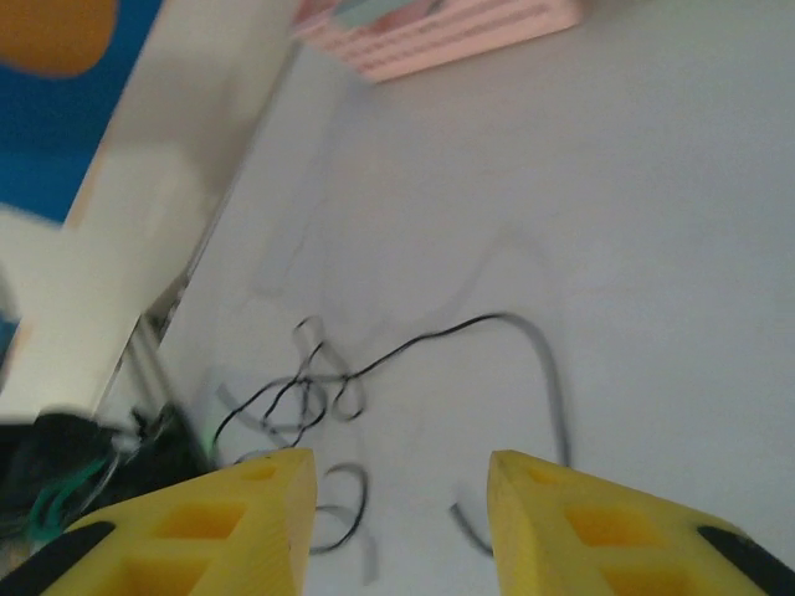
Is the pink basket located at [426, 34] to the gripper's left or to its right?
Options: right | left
right
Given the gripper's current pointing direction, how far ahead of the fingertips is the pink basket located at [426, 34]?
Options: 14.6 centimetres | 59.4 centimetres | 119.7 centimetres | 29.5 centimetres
29.5 centimetres
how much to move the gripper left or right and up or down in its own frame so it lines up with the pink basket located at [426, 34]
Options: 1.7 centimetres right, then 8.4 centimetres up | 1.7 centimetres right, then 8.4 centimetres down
1.7 centimetres right, then 8.4 centimetres up
